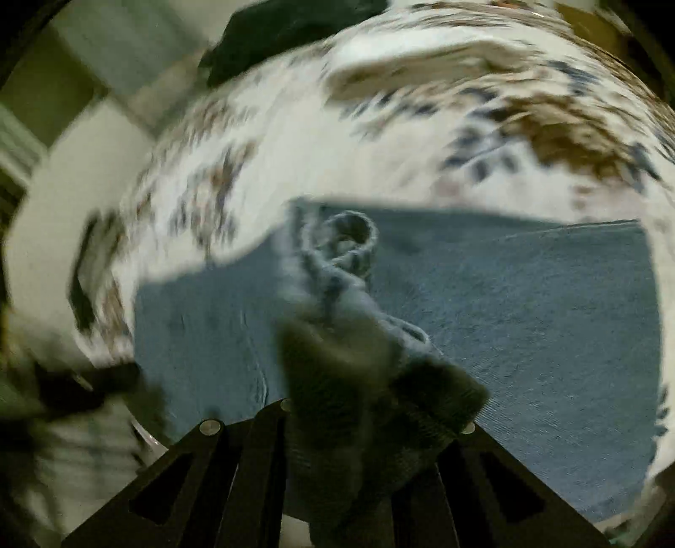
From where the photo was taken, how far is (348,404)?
0.07 m

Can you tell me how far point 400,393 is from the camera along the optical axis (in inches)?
2.65

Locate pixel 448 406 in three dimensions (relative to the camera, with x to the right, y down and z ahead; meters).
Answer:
(0.031, 0.033, 0.061)

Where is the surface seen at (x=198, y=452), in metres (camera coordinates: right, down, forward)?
(-0.038, 0.046, 0.054)

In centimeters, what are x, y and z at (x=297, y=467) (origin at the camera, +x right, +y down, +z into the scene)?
(-1.1, 5.2, 6.1)

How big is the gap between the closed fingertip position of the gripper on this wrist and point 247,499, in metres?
0.09

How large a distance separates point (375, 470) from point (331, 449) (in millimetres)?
14

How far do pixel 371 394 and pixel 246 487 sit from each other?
0.139 ft

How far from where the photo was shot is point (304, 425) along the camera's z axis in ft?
0.22

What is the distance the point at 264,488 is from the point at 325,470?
2.1 cm

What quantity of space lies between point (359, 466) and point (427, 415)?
0.94 inches

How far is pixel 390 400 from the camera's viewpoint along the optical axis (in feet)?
0.22

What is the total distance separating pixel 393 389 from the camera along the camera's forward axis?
69 mm

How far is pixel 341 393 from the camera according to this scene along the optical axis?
7.1 centimetres

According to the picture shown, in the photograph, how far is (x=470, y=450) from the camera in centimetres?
5.3

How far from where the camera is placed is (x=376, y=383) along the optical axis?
7.0 centimetres

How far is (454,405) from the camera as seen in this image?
0.06m

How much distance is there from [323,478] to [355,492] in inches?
0.40
